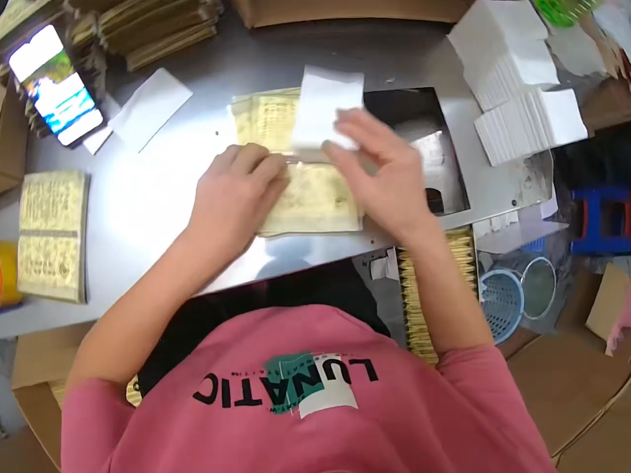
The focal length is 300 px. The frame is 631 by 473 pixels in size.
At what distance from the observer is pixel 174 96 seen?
0.31m

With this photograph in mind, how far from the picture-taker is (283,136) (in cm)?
31.4

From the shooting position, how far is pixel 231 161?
27.1cm

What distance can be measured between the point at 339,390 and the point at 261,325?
0.15 metres

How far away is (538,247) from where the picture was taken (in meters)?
0.99

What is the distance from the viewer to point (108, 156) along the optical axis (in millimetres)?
299

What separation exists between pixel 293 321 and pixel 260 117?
245mm

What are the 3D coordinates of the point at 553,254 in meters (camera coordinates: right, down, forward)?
(1.243, 0.086, 1.209)

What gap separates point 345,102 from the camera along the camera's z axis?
0.31 meters

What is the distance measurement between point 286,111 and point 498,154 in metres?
0.28

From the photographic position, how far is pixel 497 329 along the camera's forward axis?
93.8 cm

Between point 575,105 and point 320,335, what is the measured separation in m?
0.45

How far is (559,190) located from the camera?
1.15m

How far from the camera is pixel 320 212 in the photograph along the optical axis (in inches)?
12.68

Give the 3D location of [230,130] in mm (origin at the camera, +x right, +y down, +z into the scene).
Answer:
(-97, -122, 321)

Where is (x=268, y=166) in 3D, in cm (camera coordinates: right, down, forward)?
(-4.5, -6.7, 28.2)
